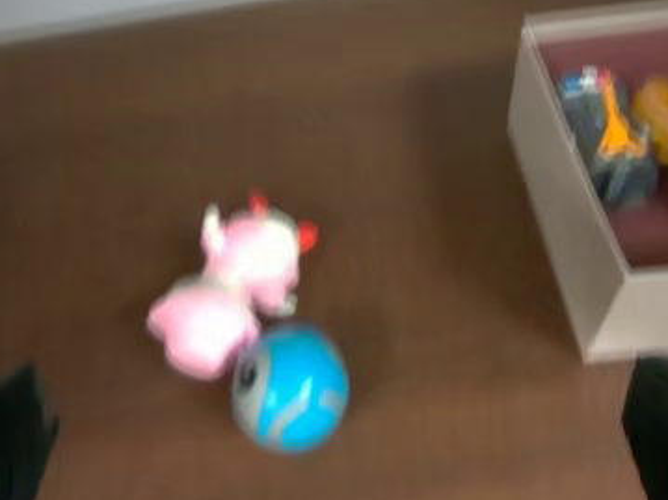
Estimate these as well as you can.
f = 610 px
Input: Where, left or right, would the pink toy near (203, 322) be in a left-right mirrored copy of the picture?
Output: Right.
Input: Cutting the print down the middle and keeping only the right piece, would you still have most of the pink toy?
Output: No.
